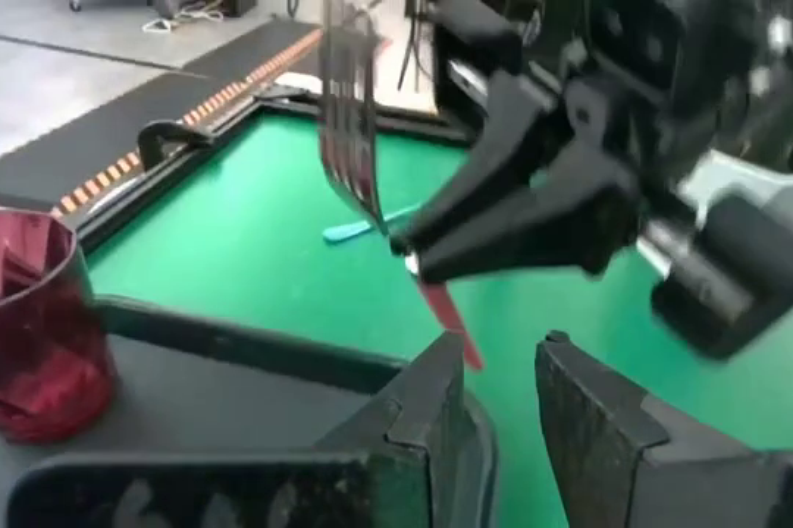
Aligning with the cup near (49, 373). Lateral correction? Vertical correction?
Left: 23.5 cm, then down: 8.8 cm.
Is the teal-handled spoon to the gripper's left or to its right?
Left.
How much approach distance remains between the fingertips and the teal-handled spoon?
36.9 cm.
